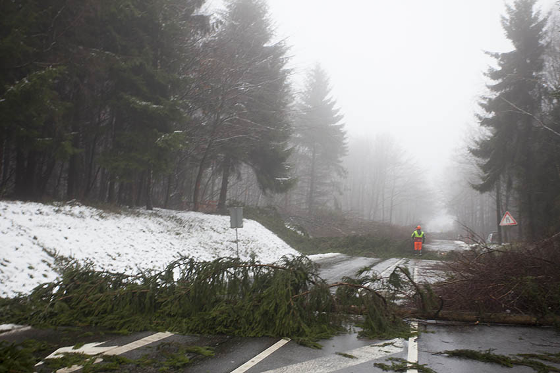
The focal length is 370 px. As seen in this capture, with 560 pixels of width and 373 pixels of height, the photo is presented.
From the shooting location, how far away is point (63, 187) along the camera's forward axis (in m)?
21.0

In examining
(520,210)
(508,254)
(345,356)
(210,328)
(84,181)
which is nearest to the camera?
(345,356)

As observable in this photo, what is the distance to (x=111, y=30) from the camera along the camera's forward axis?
15.6 metres

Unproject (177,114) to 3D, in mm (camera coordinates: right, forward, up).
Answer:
(-4574, 16688, 3236)

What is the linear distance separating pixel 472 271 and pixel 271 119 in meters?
18.8

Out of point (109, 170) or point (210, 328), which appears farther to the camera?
point (109, 170)

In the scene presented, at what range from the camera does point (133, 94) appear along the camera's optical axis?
1645 centimetres

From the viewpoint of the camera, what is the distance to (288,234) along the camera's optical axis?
83.0 feet

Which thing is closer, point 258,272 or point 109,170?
point 258,272

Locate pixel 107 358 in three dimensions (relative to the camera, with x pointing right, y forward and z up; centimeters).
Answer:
(-211, 455, -210)

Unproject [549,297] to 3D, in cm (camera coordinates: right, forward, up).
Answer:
(466, 646, -192)

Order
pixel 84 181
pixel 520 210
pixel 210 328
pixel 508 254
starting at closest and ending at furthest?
pixel 210 328 < pixel 508 254 < pixel 84 181 < pixel 520 210

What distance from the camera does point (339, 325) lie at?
5.96m

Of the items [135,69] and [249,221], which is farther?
[249,221]

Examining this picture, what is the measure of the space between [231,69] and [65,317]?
17.0 metres

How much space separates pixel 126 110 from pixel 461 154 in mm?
36609

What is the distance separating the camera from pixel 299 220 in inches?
1212

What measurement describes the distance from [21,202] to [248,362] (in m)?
11.0

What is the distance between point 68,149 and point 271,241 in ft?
39.1

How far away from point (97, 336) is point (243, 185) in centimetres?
3838

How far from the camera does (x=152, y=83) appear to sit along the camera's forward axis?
17.1m

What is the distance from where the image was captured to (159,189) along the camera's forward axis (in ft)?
83.0

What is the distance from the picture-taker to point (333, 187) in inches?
2067
